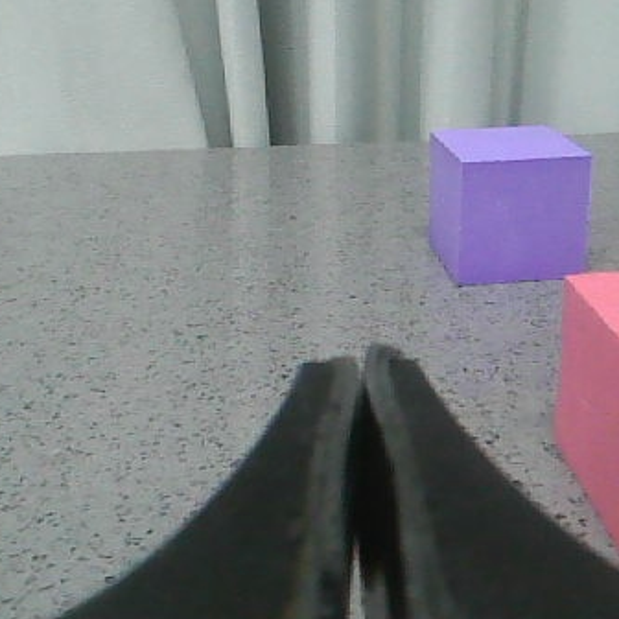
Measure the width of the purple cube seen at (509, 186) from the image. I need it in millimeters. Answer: The real-world width of the purple cube seen at (509, 186) is close to 78mm.
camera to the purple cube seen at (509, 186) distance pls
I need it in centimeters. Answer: The camera sees the purple cube seen at (509, 186) at a depth of 40.2cm.
